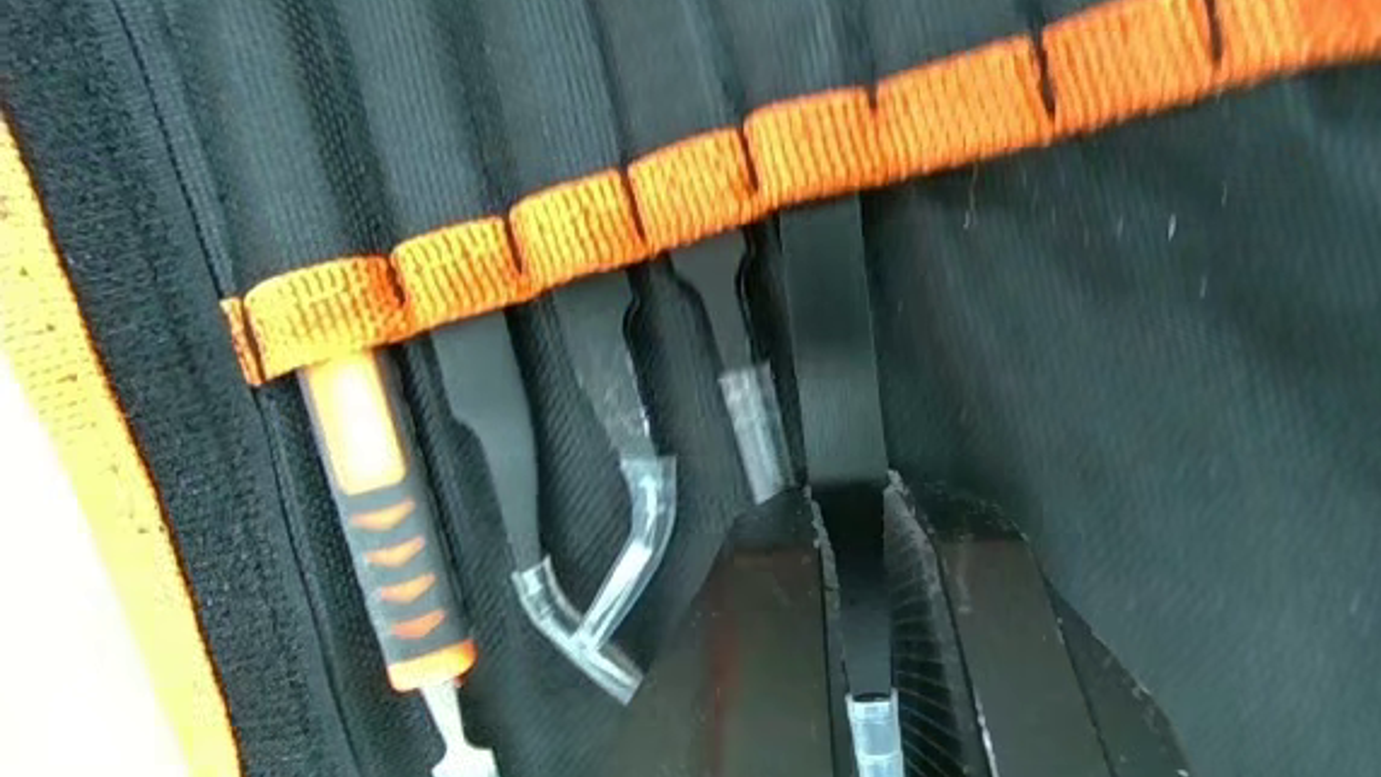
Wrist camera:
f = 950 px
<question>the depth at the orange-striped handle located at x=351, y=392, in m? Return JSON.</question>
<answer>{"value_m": 0.102}</answer>
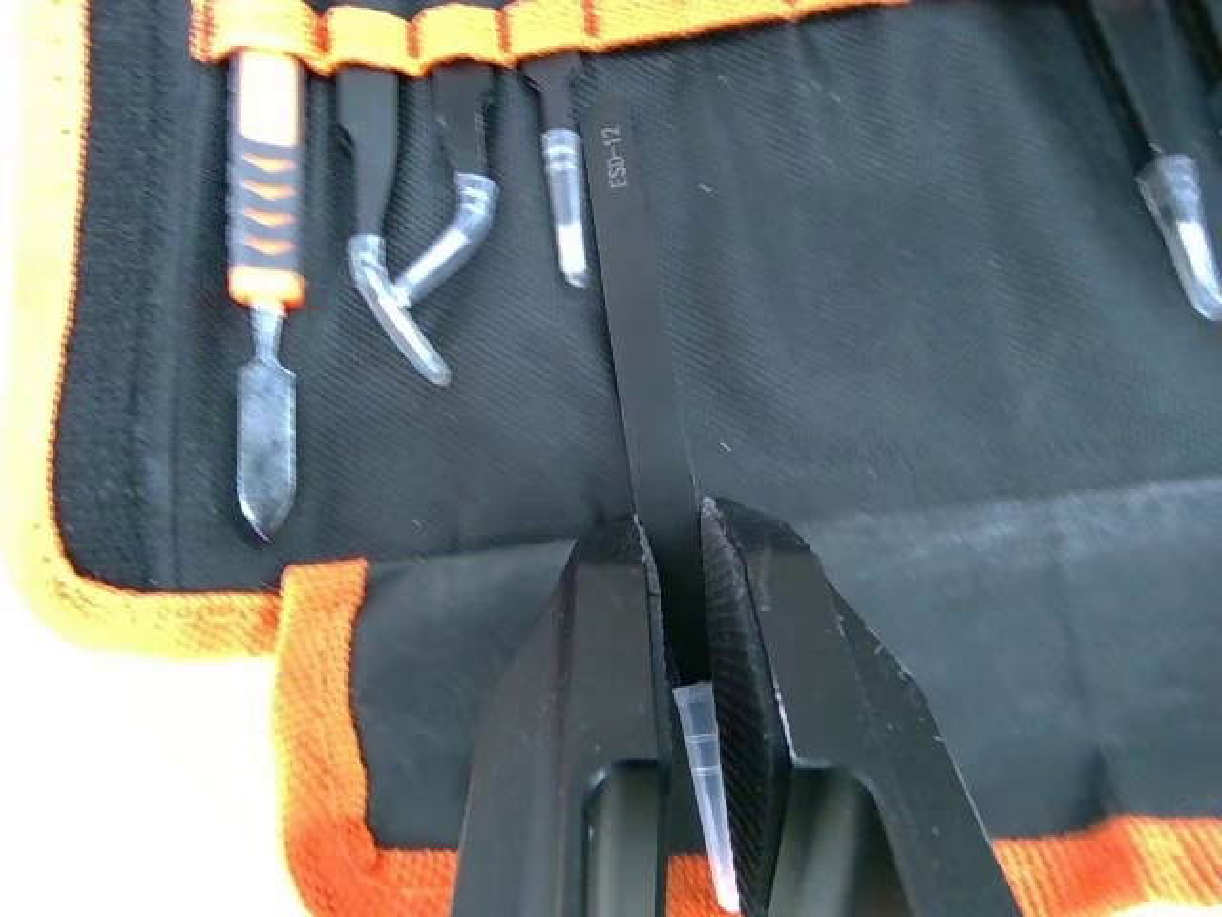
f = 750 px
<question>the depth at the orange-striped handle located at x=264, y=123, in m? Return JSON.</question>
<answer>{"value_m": 0.117}</answer>
